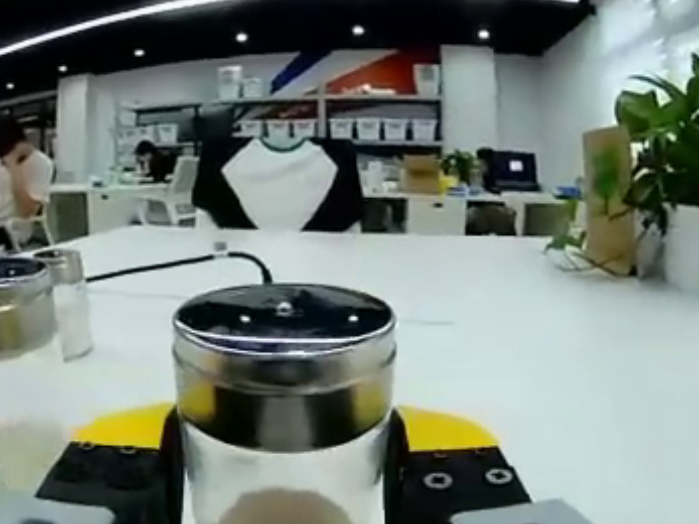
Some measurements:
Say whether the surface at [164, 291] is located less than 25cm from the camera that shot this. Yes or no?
no
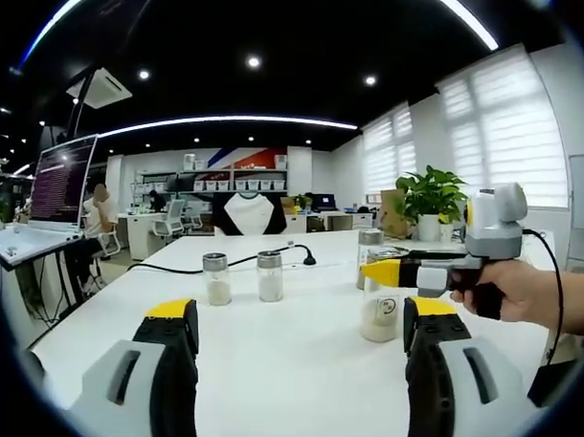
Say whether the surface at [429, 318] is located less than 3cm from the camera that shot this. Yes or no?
no
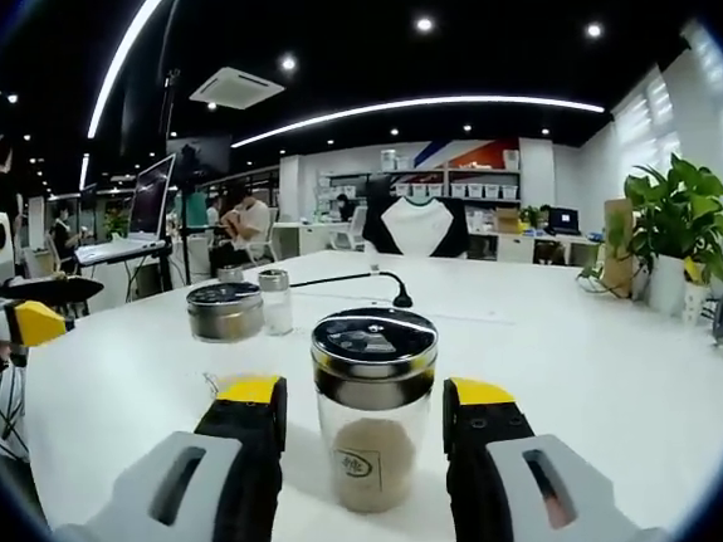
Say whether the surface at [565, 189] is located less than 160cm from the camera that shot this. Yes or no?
no
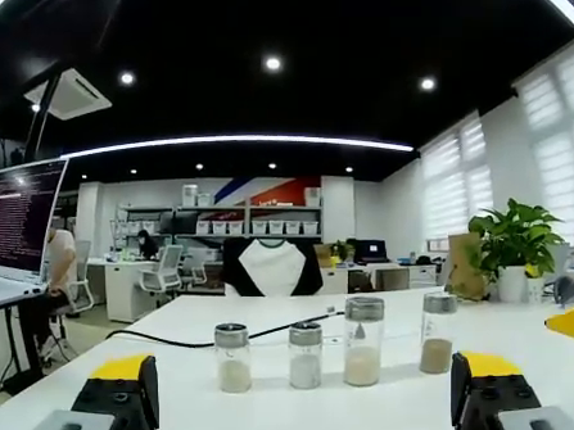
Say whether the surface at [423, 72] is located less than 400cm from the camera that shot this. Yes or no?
yes
